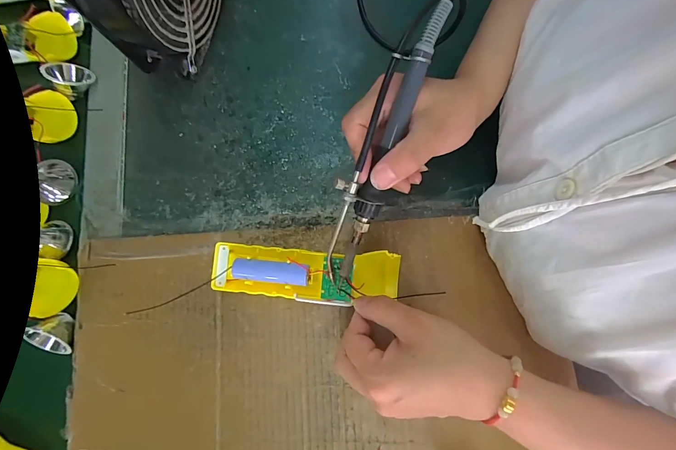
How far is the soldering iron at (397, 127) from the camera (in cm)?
23.6
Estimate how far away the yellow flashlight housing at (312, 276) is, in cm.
28.4
